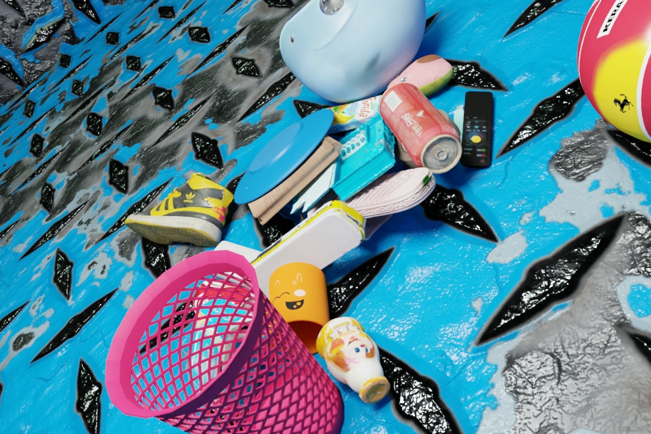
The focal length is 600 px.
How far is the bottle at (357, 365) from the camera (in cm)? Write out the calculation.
Edge pixels: (326, 323), (384, 397)
Physical size parallel to the image plane ≈ 10.9 cm
Apparent size = √((384 - 326)² + (397 - 323)²) = 94 px
Depth = focal length · physical size / apparent size = 600 · 10.9 / 94 = 69.6 cm
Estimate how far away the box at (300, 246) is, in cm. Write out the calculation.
Edge pixels: (257, 280), (360, 214)
Physical size parallel to the image plane ≈ 16.6 cm
Apparent size = √((360 - 257)² + (280 - 214)²) = 122 px
Depth = focal length · physical size / apparent size = 600 · 16.6 / 122 = 81.6 cm
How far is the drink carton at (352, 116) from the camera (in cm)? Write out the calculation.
Edge pixels: (329, 131), (381, 95)
Physical size parallel to the image plane ≈ 10.9 cm
Apparent size = √((381 - 329)² + (131 - 95)²) = 63 px
Depth = focal length · physical size / apparent size = 600 · 10.9 / 63 = 103.8 cm
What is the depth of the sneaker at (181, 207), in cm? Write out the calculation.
Edge pixels: (124, 221), (225, 221)
Physical size parallel to the image plane ≈ 18.3 cm
Apparent size = 225 - 124 = 101 px
Depth = focal length · physical size / apparent size = 600 · 18.3 / 101 = 108.7 cm
